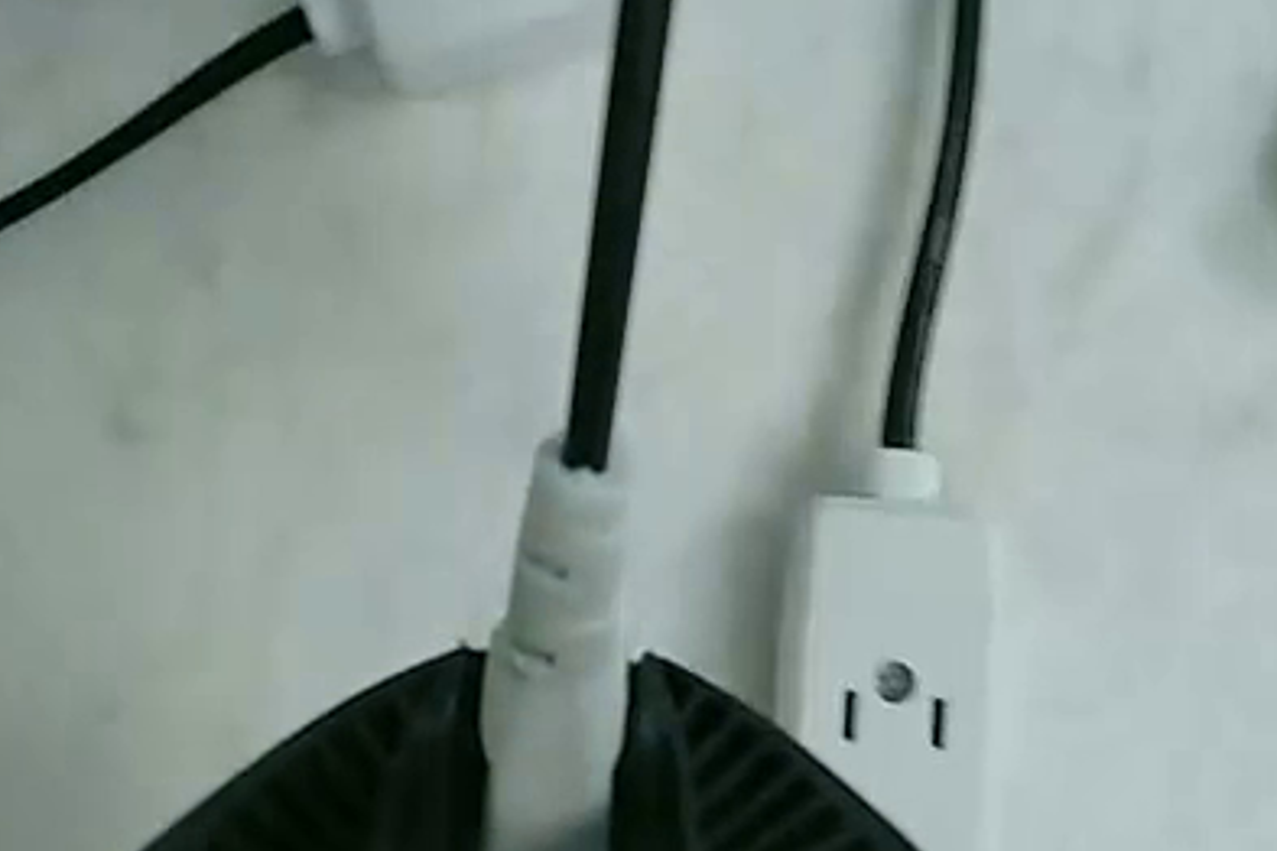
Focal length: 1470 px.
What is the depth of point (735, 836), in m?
0.11
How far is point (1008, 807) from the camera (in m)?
0.22
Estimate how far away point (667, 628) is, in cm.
22.1
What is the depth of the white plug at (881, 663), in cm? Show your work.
Physical span ≈ 2.9 cm
Opposite edges: (782, 662), (986, 666)
Apparent span = √((986 - 782)² + (666 - 662)²) = 204 px
Depth = focal length × physical span / apparent span = 1470 × 2.9 / 204 = 20.9 cm
